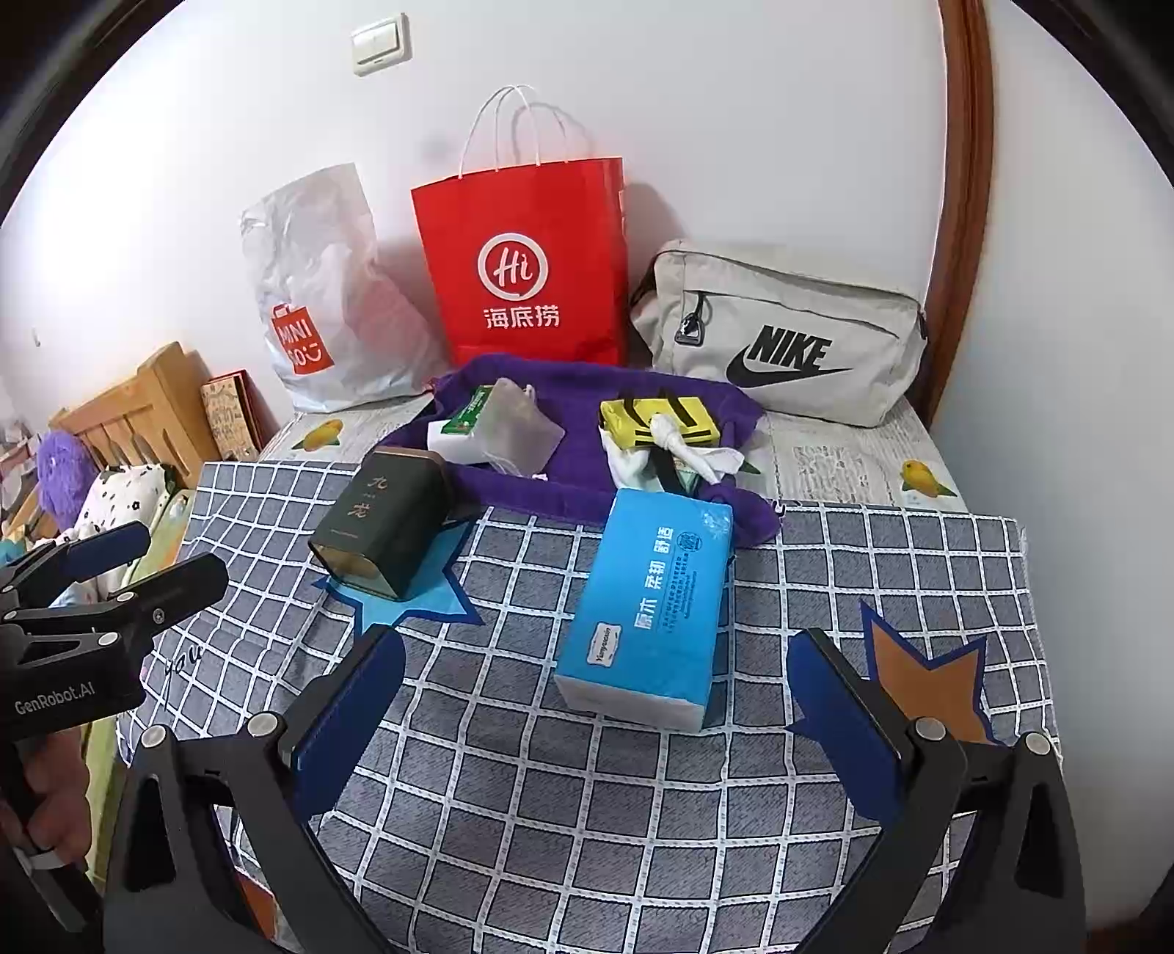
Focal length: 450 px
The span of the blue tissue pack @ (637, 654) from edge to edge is 0.084 m.
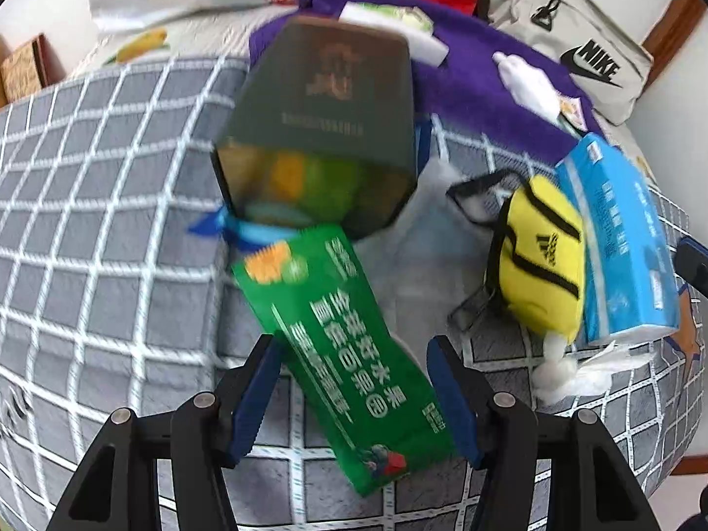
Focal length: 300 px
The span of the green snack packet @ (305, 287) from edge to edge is 0.045 m.
